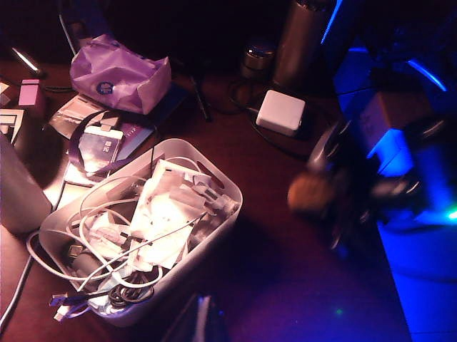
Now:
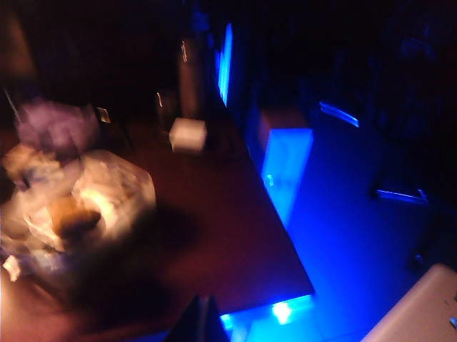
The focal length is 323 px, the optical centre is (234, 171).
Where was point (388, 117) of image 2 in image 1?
out of view
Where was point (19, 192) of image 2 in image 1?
[71, 166]
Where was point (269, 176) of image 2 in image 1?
hidden
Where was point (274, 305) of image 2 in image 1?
out of view
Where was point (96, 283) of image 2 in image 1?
[157, 319]
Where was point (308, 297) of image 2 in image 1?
out of view
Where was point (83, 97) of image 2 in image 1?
[152, 32]
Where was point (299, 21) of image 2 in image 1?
out of view
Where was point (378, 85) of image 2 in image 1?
out of view
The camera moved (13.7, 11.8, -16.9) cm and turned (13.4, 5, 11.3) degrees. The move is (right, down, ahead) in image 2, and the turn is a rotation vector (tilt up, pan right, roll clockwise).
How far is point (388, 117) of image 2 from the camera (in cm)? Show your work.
Same point in image 1: out of view, so can't triangulate
Depth ≈ 225.1 cm
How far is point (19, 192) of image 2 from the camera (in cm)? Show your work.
Same point in image 1: (71, 166)
Lens distortion: small
Without the rotation = (71, 166) rotated by (-13.4, -5, -11.3) degrees = (37, 282)
Parallax in y = 282 - 192 = 90 px
Pixels from centre = 282 - 171 = 111 px
Depth = (focal length * move down - pixels from centre * move ahead) / parallax = (323 * 11.8 - 111 * (-16.9)) / 90 = (3811.4 - (-1875.9)) / 90 = 5687.3 / 90 = 63.2 cm
